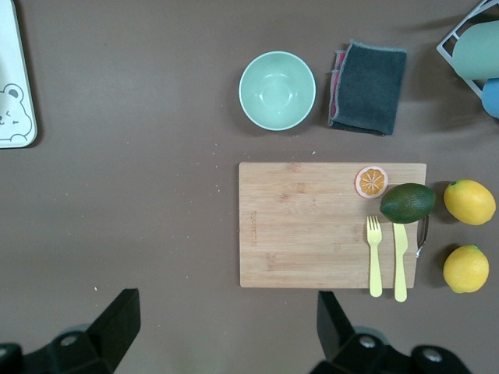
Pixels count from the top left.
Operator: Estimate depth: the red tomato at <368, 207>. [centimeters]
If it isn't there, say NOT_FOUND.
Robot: NOT_FOUND
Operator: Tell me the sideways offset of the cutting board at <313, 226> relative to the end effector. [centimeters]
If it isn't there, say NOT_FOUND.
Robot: Right 12.6 cm
